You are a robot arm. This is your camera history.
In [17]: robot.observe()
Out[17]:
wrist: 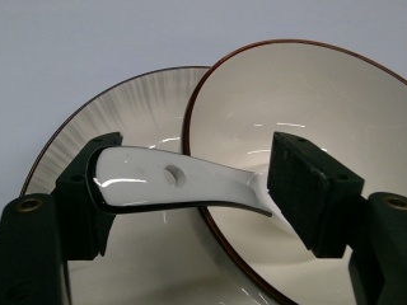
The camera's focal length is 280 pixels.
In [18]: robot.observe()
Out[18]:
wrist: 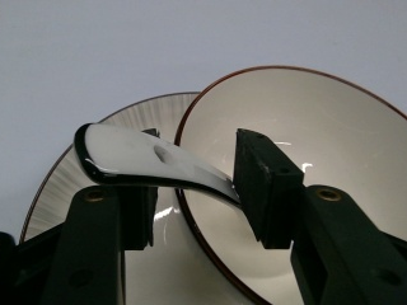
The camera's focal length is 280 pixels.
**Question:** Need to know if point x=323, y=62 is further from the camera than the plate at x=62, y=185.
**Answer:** yes

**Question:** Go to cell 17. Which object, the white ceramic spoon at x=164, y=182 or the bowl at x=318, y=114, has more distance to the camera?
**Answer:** the bowl

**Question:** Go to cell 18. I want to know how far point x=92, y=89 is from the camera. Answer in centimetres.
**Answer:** 21 cm

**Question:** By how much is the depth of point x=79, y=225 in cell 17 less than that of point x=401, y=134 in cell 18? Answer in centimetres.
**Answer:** 7 cm

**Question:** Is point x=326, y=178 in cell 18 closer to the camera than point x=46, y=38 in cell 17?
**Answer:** yes

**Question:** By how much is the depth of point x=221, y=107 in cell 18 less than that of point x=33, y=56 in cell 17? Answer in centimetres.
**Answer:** 5 cm

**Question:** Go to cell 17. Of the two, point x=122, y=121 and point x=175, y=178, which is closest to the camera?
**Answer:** point x=175, y=178

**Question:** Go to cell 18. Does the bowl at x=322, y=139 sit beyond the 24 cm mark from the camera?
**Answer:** no

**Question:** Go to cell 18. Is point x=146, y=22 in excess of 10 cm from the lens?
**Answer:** yes

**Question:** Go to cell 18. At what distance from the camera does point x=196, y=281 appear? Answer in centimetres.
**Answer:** 14 cm

